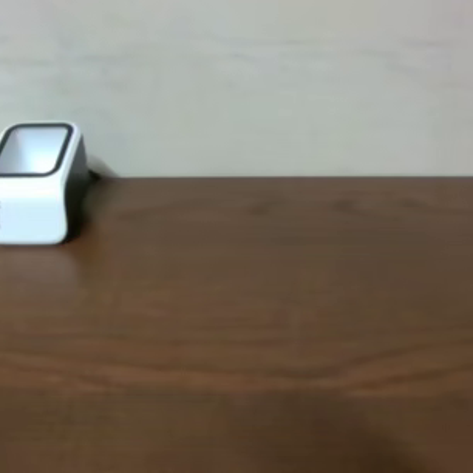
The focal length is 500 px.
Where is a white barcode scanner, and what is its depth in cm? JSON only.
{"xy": [34, 178], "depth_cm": 45.0}
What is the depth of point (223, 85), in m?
0.544
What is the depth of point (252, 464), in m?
0.274
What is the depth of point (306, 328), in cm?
37.1
